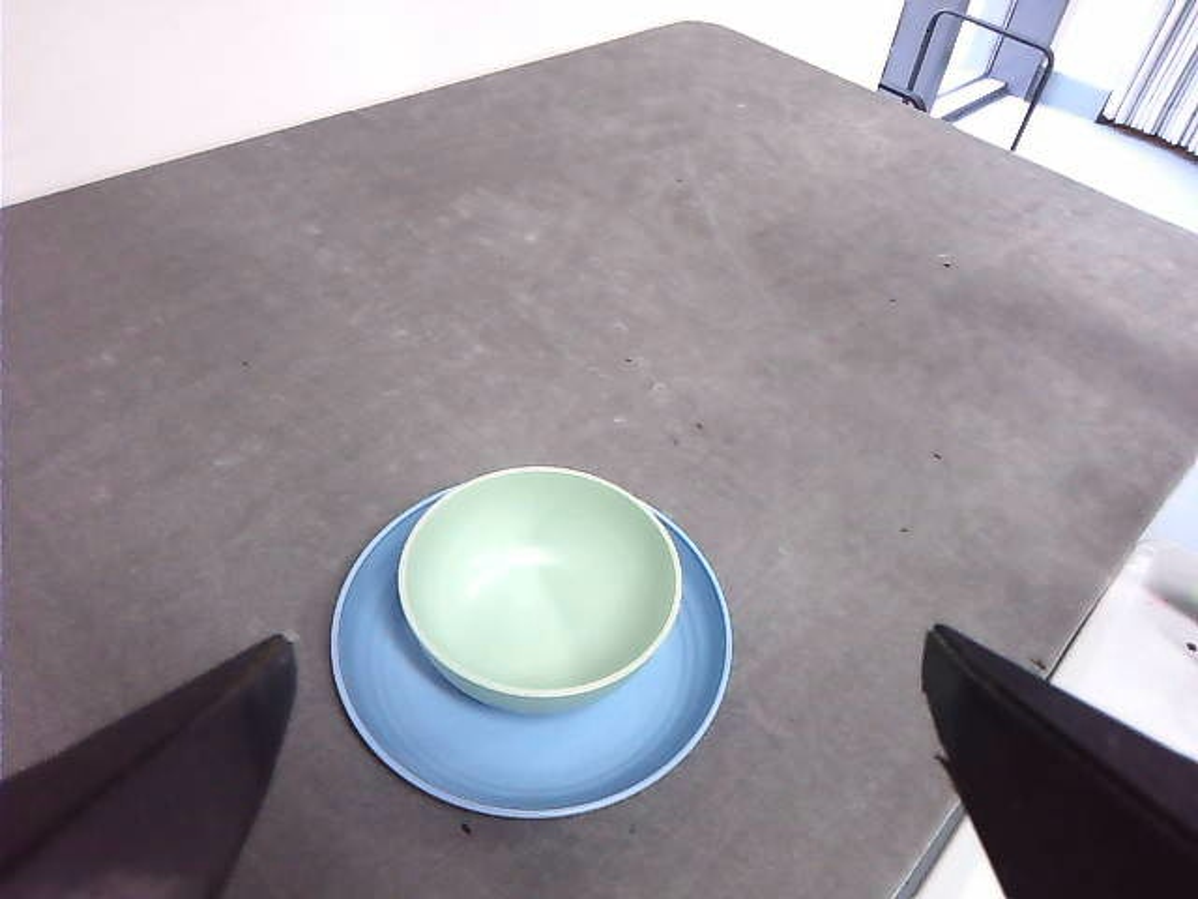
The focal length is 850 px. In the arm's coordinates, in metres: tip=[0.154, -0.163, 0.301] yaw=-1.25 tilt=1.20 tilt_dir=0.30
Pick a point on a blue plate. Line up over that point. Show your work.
Blue plate: pixel (489, 759)
Spot straight below the gripper: below the picture
Offset right in the picture: about -0.041 m
Offset up in the picture: about 0.133 m
Picture right, in the arm's axes = (cos(yaw), sin(yaw)) = (cos(-1.25), sin(-1.25)) = (0.315, -0.949)
Picture up, in the arm's axes = (-sin(yaw), cos(yaw)) = (0.949, 0.315)
Move = offset right * picture right + offset up * picture up = -0.041 * (0.315, -0.949) + 0.133 * (0.949, 0.315) = (0.113, 0.081) m
New position = tip + move = (0.154, -0.163) + (0.113, 0.081) = (0.267, -0.082) m
Distance to move = sqrt(0.113^2 + 0.081^2) = 0.139 m
Lined up to begin with (within 0.02 m)? 0.139 >= 0.02, so no
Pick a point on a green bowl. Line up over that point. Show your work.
Green bowl: pixel (538, 572)
Spot straight below the gripper: below the picture
Offset right in the picture: about -0.026 m
Offset up in the picture: about 0.238 m
Picture right, in the arm's axes = (cos(yaw), sin(yaw)) = (cos(-1.25), sin(-1.25)) = (0.315, -0.949)
Picture up, in the arm's axes = (-sin(yaw), cos(yaw)) = (0.949, 0.315)
Move = offset right * picture right + offset up * picture up = -0.026 * (0.315, -0.949) + 0.238 * (0.949, 0.315) = (0.218, 0.100) m
New position = tip + move = (0.154, -0.163) + (0.218, 0.100) = (0.372, -0.063) m
Distance to move = sqrt(0.218^2 + 0.100^2) = 0.240 m
Lined up to begin with (within 0.02 m)? 0.240 >= 0.02, so no
